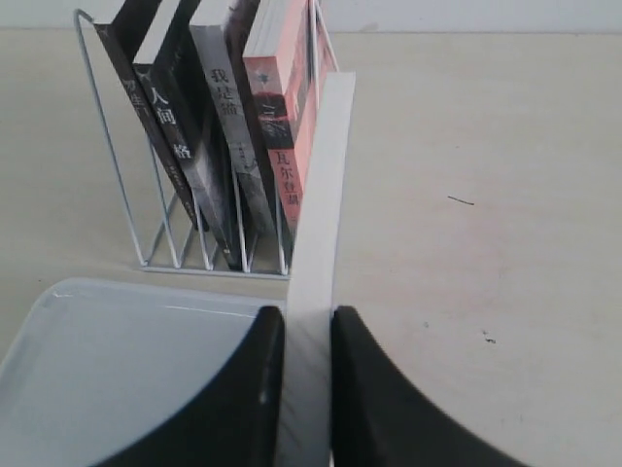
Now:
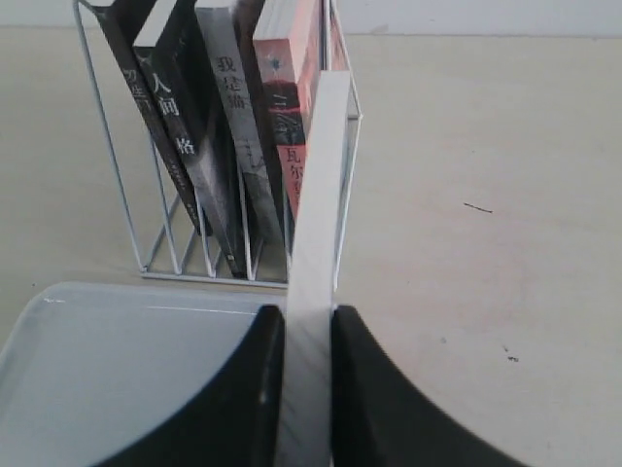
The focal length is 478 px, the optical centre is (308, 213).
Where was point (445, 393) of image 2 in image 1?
[428, 374]
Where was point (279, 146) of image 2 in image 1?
[269, 150]
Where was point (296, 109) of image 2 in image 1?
[284, 117]
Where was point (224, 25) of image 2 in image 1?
[216, 41]
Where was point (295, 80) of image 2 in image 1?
[283, 92]
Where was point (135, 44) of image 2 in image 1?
[135, 61]
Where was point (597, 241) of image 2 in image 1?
[570, 231]
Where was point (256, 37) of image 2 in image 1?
[245, 54]
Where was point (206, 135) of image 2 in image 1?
[201, 140]
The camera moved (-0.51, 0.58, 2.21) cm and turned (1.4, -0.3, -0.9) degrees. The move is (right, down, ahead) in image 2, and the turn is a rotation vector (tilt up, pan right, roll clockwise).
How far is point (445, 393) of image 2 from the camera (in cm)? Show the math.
In image 1: (428, 374)
Lens distortion: small
With the camera's turn undone = (428, 374) rotated by (-1.4, 0.3, 0.9) degrees = (429, 389)
Parallax in x = 429 - 445 = -16 px
Pixels from centre = 429 - 308 = 121 px
Depth = (focal length * move right - pixels from centre * move ahead) / parallax = (478 * (-0.51) - 121 * 2.21) / (-16) = (-243.78 - 267.41) / (-16) = -511.19 / (-16) = 31.9 cm
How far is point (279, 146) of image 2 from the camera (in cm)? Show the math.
In image 1: (269, 150)
Lens distortion: small
With the camera's turn undone = (269, 150) rotated by (-1.4, 0.3, 0.9) degrees = (273, 161)
Parallax in y = 161 - 146 = 15 px
Pixels from centre = 161 - 213 = -52 px
Depth = (focal length * move down - pixels from centre * move ahead) / parallax = (478 * 0.58 - (-52) * 2.21) / 15 = (277.24 - (-114.92)) / 15 = 392.16 / 15 = 26.1 cm
